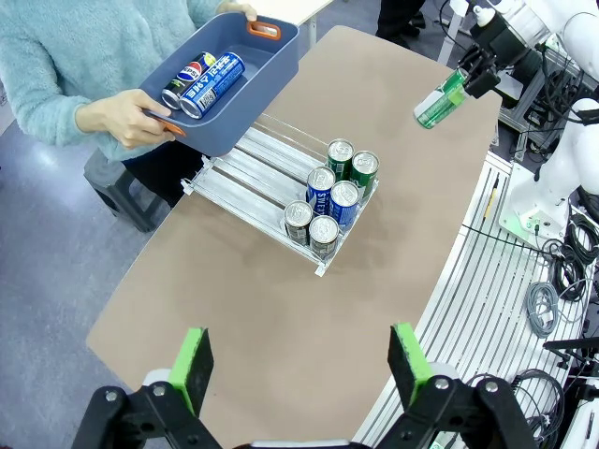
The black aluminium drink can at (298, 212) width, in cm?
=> 4.5 cm
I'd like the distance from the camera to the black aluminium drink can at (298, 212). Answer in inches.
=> 23.7 in
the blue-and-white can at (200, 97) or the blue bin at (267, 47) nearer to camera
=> the blue-and-white can
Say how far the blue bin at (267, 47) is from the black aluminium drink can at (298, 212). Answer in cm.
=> 34.6 cm
